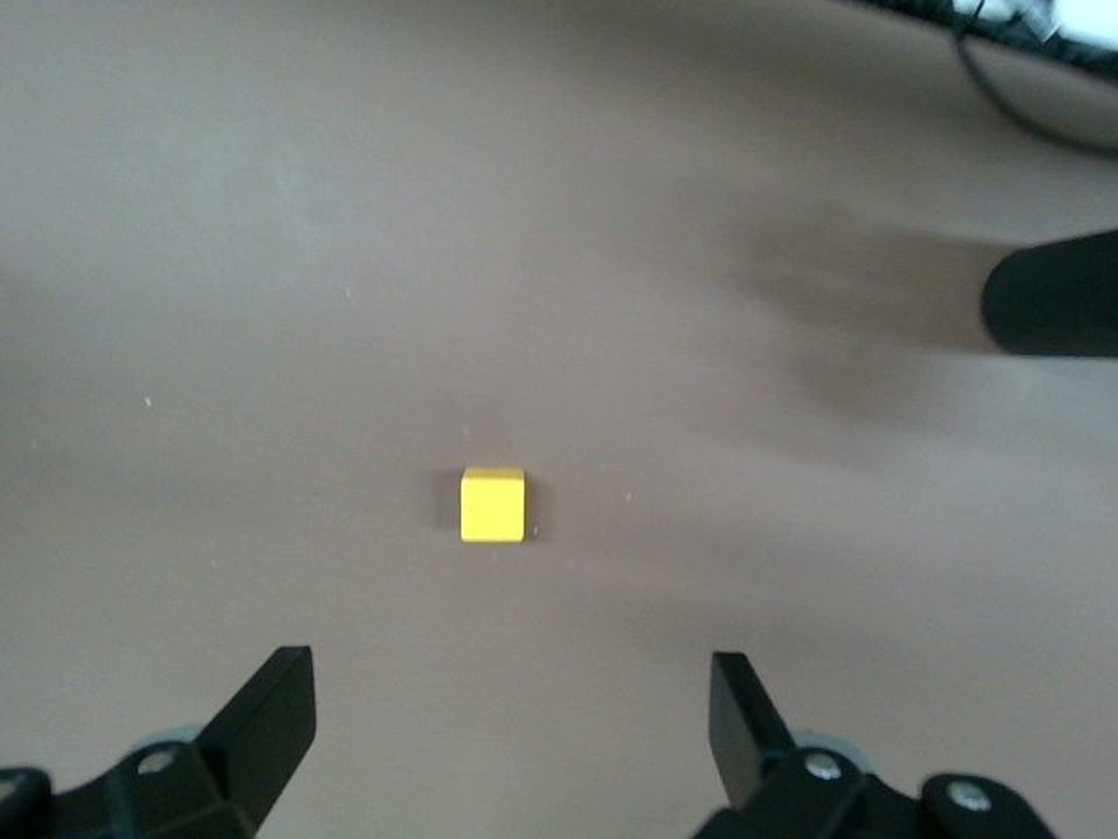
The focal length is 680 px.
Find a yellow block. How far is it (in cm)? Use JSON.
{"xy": [493, 506], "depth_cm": 54.4}
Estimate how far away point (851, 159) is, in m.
0.560
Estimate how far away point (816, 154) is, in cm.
55.9
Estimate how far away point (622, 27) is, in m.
0.540
